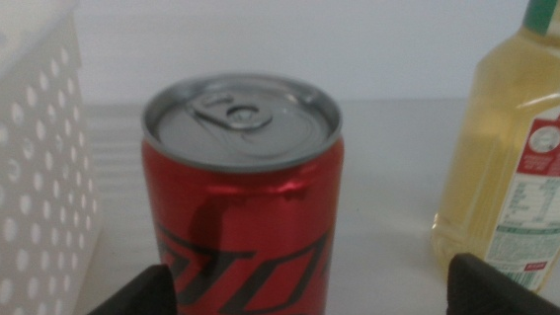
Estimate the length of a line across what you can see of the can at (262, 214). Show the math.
Physical size ≈ 5.5 cm
Edges: (153, 214), (336, 214)
Size in pixels = 336 - 153 = 183 px
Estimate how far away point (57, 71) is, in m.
0.205
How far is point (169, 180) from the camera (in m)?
0.114
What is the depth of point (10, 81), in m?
0.157
